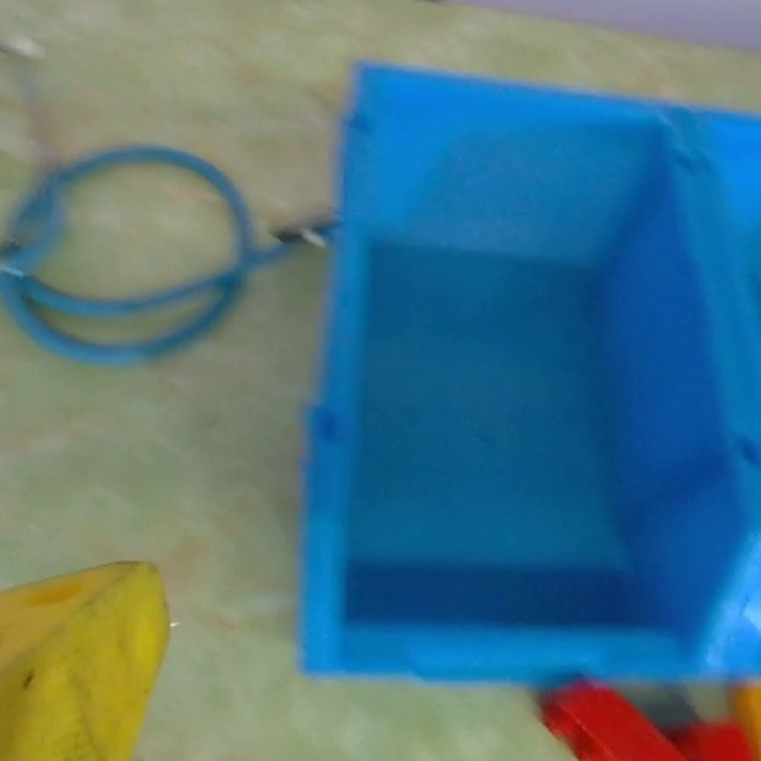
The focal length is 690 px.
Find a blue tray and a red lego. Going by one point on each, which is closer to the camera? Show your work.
Blue tray: at (663, 356), depth ~ 29.1 cm
Red lego: at (600, 726), depth ~ 25.8 cm
Comparison: 25.8 < 29.1
Closer: red lego
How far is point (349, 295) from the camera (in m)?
0.243
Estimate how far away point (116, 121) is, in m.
0.407
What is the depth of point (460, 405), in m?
0.346
